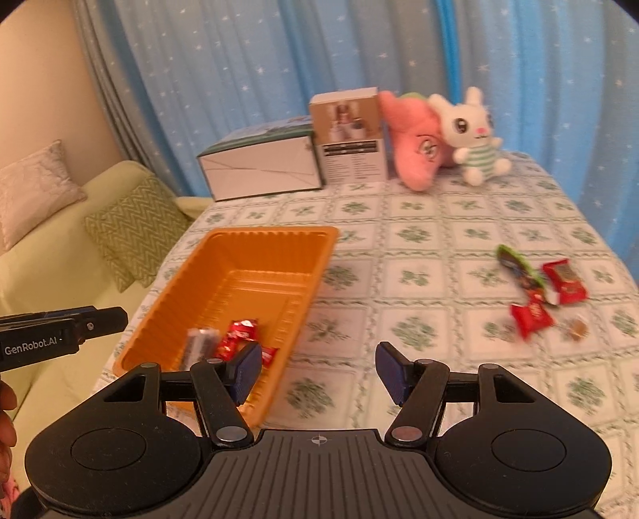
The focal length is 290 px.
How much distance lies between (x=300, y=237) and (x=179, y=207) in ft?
3.508

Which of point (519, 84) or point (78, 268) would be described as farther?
point (78, 268)

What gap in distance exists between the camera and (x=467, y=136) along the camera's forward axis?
45.7 centimetres

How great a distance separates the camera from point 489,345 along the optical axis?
28.2 centimetres

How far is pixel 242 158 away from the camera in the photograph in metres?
0.596

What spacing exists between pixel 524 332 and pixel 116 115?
1768mm

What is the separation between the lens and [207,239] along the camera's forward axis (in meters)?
0.440

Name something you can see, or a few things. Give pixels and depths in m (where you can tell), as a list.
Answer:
- green wrapper [517, 265]: 0.319 m
- orange tray [271, 232]: 0.417 m
- small brown candy [576, 327]
- red pack [239, 337]
- dark clear pack [198, 345]

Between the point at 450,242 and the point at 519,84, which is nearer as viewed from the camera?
the point at 450,242

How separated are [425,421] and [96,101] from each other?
1.858 metres

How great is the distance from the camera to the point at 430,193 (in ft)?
1.697

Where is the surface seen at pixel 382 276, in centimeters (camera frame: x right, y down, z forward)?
(8.6, 0.0, 39.4)

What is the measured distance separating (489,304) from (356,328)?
0.550 ft

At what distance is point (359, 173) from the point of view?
59.2cm

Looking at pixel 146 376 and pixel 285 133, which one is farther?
pixel 285 133

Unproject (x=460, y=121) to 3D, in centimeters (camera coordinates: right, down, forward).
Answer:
(26.0, -28.3, 44.8)

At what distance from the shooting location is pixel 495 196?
1.550ft

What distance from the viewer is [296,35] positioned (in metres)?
0.689
